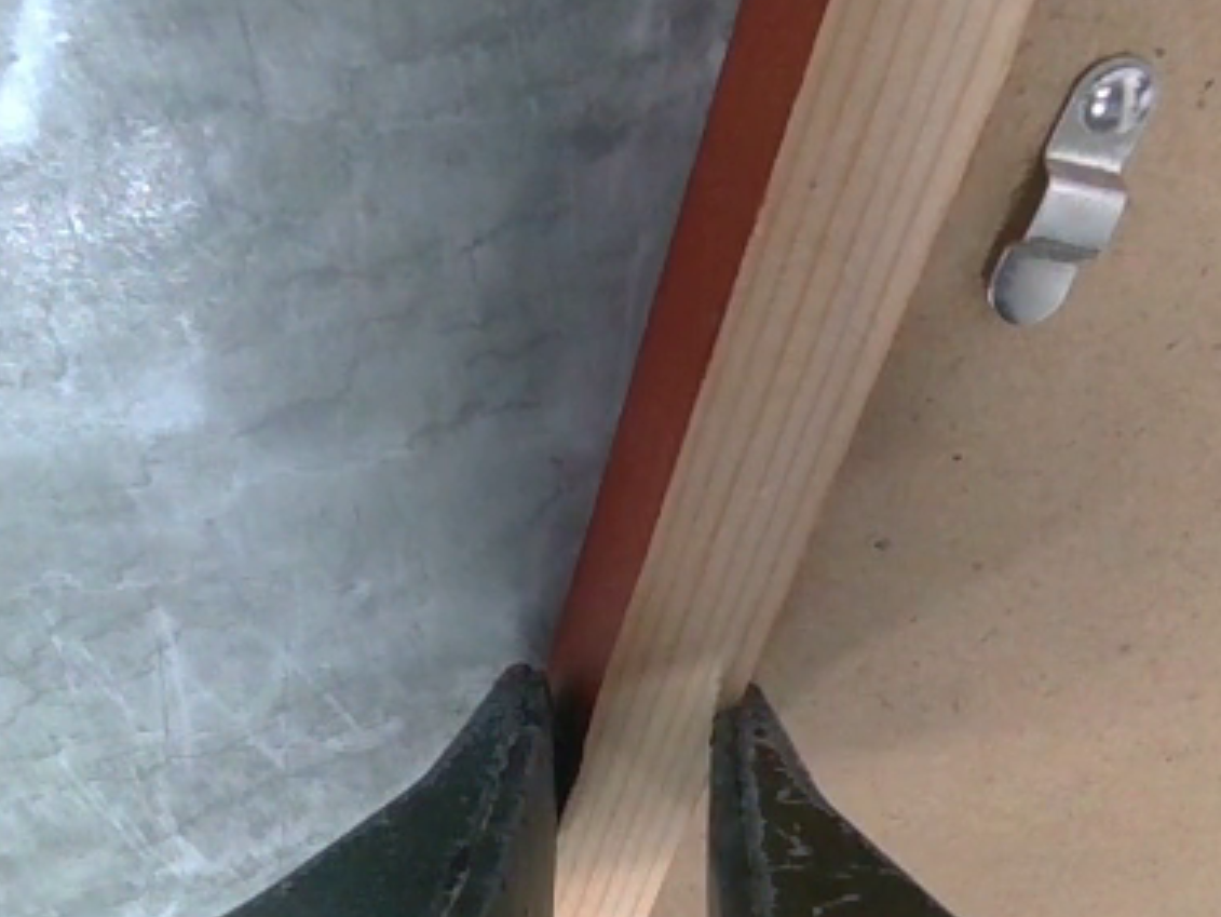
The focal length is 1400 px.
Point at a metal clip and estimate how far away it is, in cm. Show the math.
Pixel: (1115, 95)
Opposite edges: (1023, 321), (1136, 59)
Apparent size = √((1136 − 1023)² + (321 − 59)²) = 285 px
Real size ≈ 2.3 cm
Depth = focal length × real size / apparent size = 1400 × 2.3 / 285 = 11.3 cm
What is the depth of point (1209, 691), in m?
0.164
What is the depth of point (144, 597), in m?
0.138
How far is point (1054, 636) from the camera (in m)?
0.152
